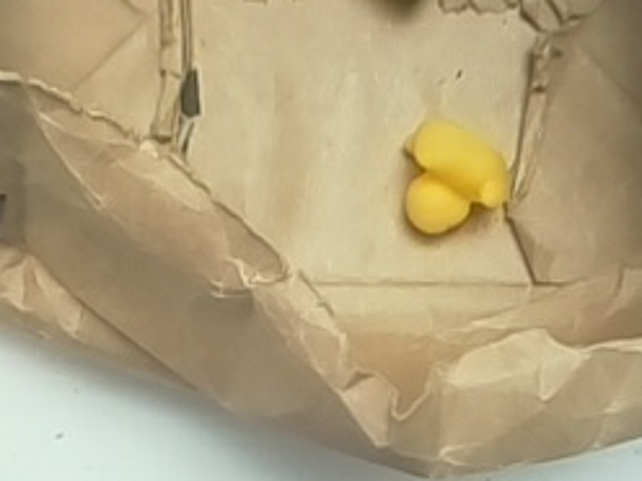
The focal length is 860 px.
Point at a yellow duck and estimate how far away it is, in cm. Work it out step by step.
Pixel: (467, 174)
Edges: (456, 125), (456, 226)
Span in the image = 226 - 125 = 101 px
Real span ≈ 2.8 cm
Depth = focal length × real span / span in the image = 860 × 2.8 / 101 = 23.8 cm
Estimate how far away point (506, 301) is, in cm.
25.4
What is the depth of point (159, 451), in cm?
25.9
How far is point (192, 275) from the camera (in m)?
0.141
